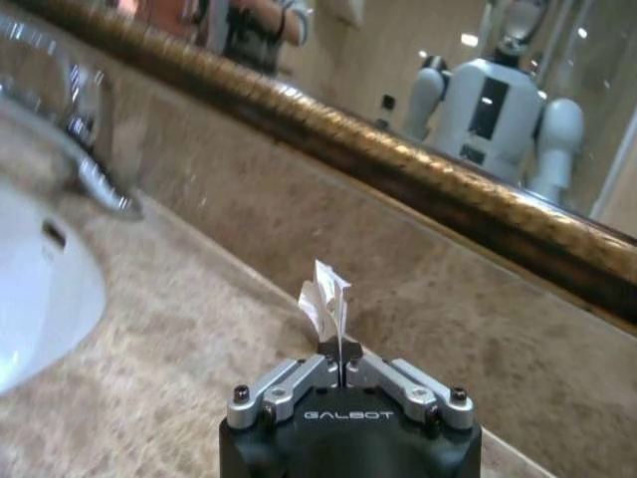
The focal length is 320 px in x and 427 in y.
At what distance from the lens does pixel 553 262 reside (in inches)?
11.41

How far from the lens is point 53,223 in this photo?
36.9 centimetres

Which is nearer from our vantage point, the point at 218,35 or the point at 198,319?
the point at 198,319

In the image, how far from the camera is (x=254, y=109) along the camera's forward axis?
400mm

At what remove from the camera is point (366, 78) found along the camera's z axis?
2150mm

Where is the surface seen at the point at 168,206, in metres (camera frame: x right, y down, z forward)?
(-0.211, -0.041, 0.454)

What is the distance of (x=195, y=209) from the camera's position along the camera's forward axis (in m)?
0.437

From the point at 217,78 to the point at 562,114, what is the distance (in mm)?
932

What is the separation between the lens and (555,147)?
0.897 meters

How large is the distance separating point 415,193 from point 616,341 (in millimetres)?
196

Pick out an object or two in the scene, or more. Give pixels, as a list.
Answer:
- crumpled flat white packet (326, 302)

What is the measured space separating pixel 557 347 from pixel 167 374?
1.087 feet

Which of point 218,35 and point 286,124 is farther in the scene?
point 218,35

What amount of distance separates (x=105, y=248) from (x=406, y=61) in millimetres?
2103

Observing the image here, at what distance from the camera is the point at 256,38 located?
1274mm

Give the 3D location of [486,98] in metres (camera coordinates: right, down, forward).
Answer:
(0.462, -0.305, 0.888)

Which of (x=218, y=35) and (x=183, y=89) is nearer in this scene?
(x=183, y=89)

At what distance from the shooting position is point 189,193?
44.0 centimetres
